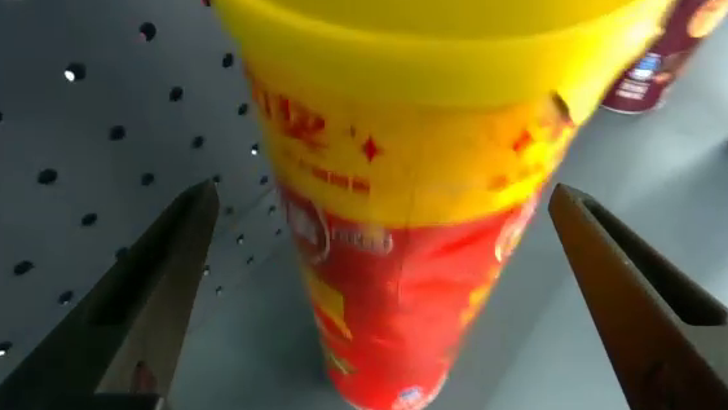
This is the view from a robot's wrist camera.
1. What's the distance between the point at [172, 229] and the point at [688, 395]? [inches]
About 4 inches apart.
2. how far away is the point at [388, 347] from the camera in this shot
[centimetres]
Its depth is about 13 centimetres.
